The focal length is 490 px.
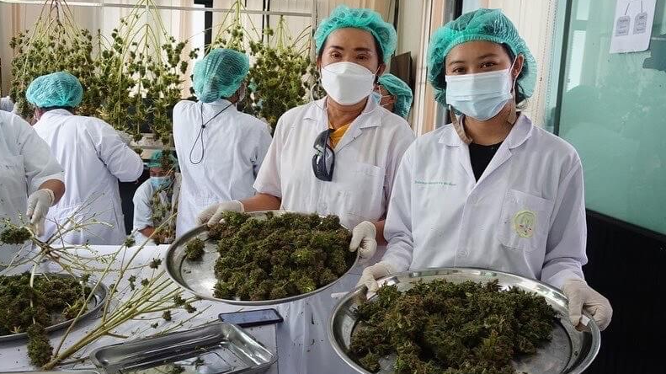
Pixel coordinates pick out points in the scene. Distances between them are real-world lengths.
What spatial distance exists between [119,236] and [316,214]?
7.14 ft

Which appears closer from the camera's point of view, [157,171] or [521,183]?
[521,183]

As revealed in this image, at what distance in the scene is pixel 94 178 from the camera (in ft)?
10.3

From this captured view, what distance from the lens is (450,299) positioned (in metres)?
1.16

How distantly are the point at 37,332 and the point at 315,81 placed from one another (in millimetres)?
2442

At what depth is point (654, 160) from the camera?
1.81 m

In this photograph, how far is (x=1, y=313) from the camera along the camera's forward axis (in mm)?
1195

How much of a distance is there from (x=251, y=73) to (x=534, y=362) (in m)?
2.30

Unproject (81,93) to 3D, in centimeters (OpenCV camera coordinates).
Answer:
(-157, -59, 308)

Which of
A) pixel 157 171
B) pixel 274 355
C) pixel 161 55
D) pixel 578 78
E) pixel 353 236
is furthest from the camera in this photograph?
pixel 157 171

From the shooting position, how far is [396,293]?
116 cm

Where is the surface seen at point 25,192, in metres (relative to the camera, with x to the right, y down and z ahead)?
(-1.24, 0.02, 2.00)

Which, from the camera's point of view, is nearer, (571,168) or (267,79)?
(571,168)

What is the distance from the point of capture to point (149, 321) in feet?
4.55

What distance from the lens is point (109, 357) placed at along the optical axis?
1120mm

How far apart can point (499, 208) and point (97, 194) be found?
2659 millimetres

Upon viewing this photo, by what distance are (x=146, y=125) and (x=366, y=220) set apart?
7.95 feet

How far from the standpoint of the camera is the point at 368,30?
1.79 m

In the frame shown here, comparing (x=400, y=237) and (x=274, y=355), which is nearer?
(x=274, y=355)

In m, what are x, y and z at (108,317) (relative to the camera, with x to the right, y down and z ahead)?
(-0.58, 0.34, 1.27)

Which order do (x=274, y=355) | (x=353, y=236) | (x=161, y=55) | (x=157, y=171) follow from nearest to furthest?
(x=274, y=355)
(x=353, y=236)
(x=161, y=55)
(x=157, y=171)

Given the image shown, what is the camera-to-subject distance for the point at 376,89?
316 centimetres

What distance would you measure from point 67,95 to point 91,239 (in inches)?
35.7
